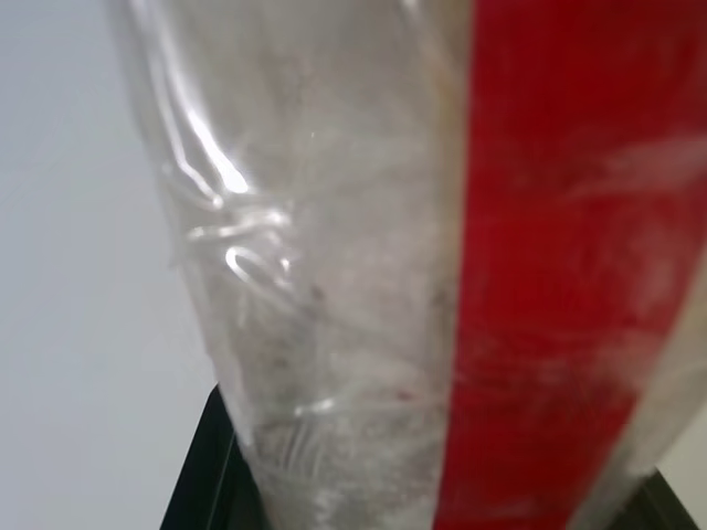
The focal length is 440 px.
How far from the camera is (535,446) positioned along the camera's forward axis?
9.4 centimetres

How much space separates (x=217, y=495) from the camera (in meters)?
0.063

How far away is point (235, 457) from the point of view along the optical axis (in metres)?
0.071

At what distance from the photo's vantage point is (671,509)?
0.223 ft

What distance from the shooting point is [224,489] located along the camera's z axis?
2.51 inches

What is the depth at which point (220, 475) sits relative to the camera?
0.067 metres
